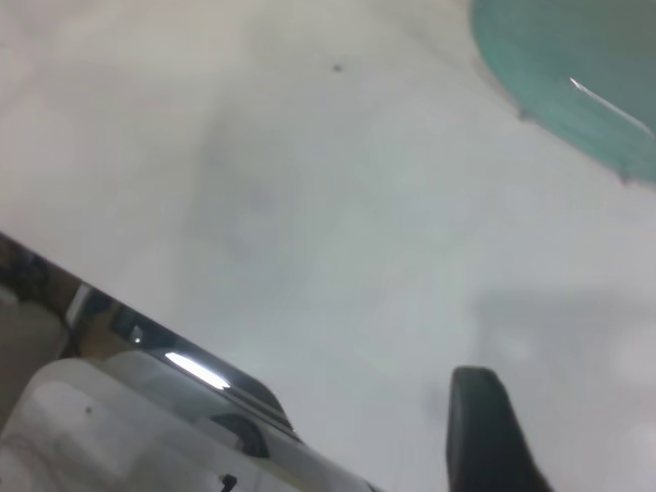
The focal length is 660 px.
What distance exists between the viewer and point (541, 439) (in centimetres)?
46.7

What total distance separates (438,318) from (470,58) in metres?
0.195

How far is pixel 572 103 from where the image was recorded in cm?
47.8

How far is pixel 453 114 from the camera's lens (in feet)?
1.636

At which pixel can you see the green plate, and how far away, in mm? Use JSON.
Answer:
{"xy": [588, 61], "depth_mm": 470}

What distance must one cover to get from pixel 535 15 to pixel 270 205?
0.235 meters

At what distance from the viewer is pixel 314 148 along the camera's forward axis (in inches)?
20.29

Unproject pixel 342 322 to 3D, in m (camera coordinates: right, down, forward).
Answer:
(0.011, 0.058, 0.499)

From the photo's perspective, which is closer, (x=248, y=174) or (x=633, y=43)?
(x=633, y=43)

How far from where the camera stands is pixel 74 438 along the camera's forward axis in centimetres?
83.8

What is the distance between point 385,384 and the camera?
48.9cm

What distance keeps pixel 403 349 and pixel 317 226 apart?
11.4 centimetres

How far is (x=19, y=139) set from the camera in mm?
563

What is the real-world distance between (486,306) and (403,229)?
0.269 ft

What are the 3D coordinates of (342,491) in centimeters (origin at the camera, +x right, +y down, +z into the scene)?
(2.1, 36.2, 98.0)

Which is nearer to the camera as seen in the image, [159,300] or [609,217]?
[609,217]

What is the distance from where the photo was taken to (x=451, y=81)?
0.501 metres
